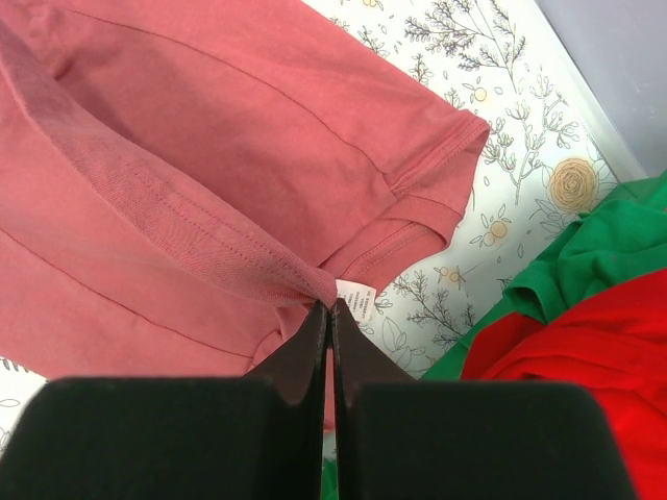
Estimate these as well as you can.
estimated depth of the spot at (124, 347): 0.250 m.
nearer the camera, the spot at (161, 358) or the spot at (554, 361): The spot at (554, 361).
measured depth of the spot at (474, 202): 0.285 m.
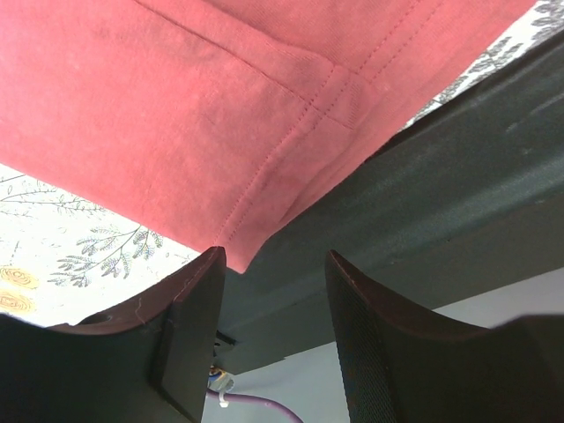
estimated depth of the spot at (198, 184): 0.158 m.
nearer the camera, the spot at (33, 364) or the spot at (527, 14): The spot at (33, 364).
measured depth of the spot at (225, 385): 0.335 m.
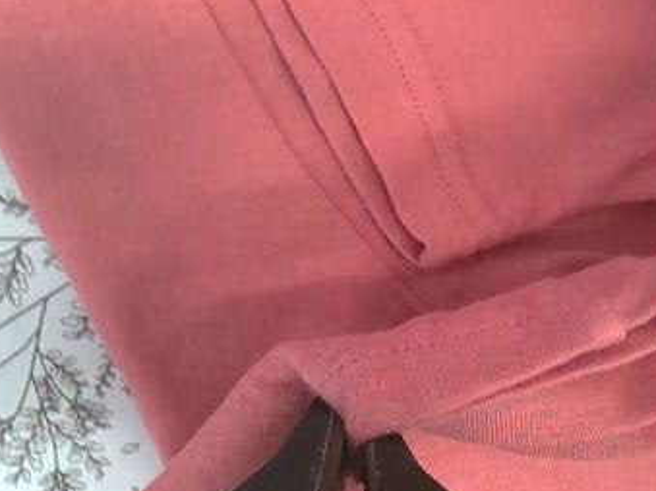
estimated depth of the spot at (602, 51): 0.187 m.
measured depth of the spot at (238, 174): 0.184 m.
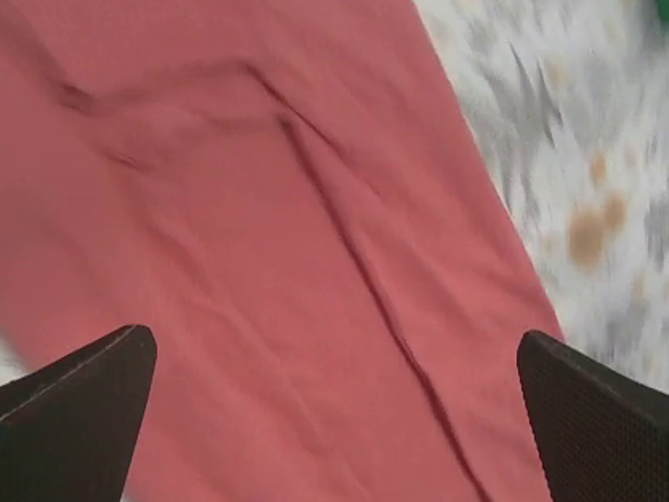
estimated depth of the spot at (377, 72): 0.351 m.
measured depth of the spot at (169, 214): 0.291 m.
